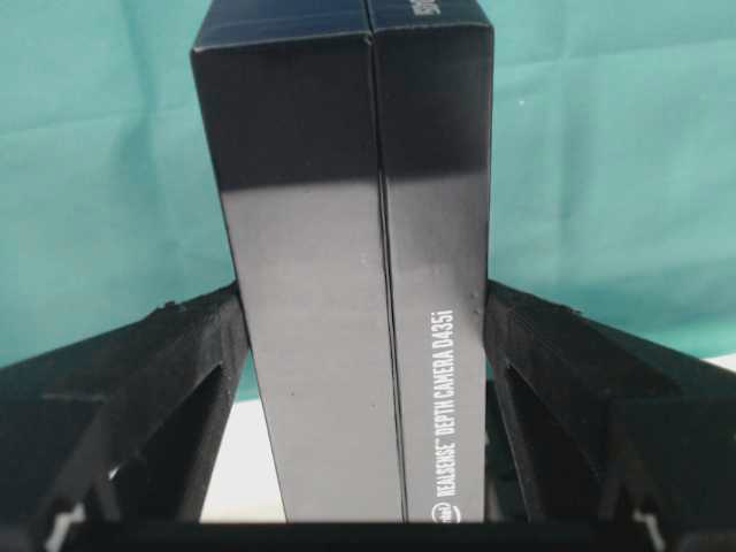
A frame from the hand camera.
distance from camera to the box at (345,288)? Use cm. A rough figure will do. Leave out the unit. 15
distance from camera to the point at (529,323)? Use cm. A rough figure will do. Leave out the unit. 13
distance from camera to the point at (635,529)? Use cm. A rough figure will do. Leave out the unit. 9
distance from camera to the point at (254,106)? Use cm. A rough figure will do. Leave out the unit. 13
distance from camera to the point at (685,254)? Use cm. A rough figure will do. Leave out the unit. 52
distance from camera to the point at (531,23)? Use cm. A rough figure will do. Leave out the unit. 43
